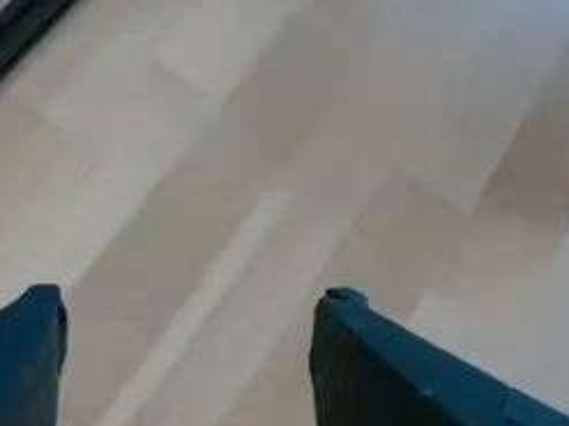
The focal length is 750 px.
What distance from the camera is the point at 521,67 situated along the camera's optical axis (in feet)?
1.55

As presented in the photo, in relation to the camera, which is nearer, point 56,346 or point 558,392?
point 56,346

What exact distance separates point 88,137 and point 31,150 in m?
0.03

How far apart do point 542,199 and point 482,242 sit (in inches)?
1.87

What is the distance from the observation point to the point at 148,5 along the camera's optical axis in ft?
1.36

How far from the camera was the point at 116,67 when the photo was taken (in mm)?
396

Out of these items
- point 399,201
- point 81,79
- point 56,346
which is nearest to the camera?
point 56,346

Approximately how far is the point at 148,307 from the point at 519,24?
0.29 metres

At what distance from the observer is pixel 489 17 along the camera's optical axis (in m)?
0.48

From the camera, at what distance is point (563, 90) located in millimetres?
475

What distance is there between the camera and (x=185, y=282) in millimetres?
366

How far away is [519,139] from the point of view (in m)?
0.45

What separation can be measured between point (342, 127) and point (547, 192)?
4.60 inches

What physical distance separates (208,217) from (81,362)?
0.10 metres

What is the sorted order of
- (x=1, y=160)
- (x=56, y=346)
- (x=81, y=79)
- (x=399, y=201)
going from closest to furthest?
(x=56, y=346), (x=1, y=160), (x=81, y=79), (x=399, y=201)

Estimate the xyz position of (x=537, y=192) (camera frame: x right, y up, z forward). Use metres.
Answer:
(0.133, 0.012, 0.444)

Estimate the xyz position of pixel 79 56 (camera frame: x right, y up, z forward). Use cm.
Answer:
(-11.1, 8.5, 39.2)

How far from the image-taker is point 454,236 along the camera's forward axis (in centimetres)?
41.9

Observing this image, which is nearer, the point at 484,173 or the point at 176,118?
the point at 176,118

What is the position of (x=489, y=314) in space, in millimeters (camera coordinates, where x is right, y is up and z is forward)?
(99, -51, 408)

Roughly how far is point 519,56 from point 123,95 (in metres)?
0.24

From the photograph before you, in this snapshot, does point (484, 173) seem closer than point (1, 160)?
No

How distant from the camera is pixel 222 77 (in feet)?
1.36
